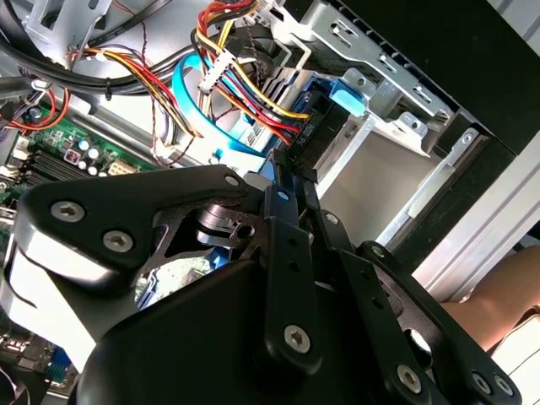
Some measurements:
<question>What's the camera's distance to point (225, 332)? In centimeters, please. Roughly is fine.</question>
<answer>7 cm</answer>
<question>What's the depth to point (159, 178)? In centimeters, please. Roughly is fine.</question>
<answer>10 cm</answer>
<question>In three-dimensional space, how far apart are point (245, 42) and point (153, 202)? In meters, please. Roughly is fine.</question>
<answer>0.17 m</answer>
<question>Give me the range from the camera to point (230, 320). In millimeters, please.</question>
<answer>70 mm</answer>
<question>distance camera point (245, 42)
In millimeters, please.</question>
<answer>221 mm</answer>
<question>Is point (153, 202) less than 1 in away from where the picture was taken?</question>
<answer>no</answer>
